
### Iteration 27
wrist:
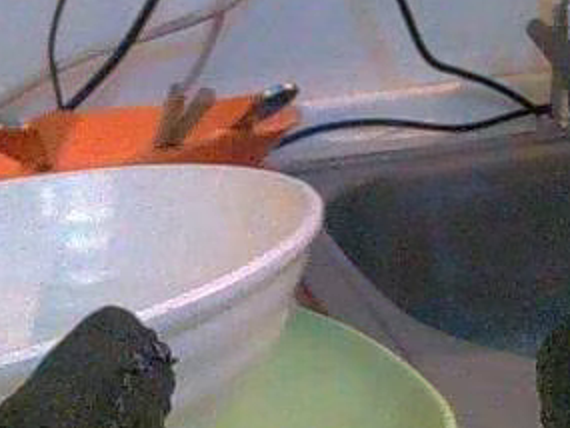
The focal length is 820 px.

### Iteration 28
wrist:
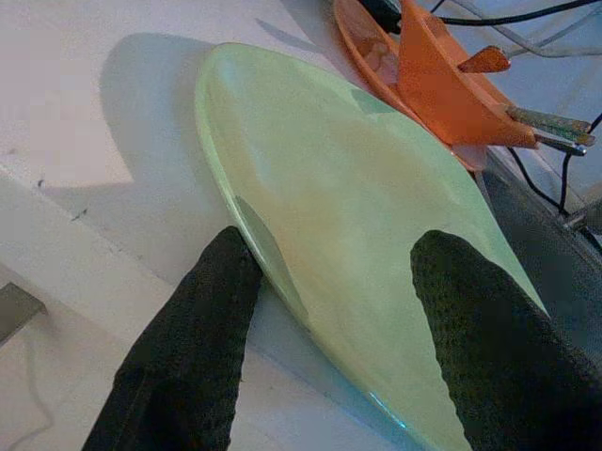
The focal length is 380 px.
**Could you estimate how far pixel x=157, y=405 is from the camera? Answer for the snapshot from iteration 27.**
9.7 centimeters

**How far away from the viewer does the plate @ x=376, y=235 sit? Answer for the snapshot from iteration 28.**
16.8 centimeters

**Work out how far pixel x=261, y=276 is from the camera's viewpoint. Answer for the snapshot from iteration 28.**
10.0 centimeters

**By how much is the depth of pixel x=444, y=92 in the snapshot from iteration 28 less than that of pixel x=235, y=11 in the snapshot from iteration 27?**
31.0 centimeters

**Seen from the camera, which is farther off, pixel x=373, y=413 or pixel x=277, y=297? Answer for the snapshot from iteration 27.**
Pixel x=373, y=413

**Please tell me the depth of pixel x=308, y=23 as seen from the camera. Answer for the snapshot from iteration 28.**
30.0 centimeters

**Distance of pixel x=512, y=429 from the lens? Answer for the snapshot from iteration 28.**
6.1 centimeters

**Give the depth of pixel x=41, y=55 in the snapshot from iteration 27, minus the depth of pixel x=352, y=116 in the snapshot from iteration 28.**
35.6 centimeters

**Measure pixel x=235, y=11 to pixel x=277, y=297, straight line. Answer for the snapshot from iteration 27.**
46.7 centimeters

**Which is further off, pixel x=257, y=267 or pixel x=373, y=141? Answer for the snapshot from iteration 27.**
Pixel x=373, y=141

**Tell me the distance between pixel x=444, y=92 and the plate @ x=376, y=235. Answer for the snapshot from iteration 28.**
17.5 centimeters

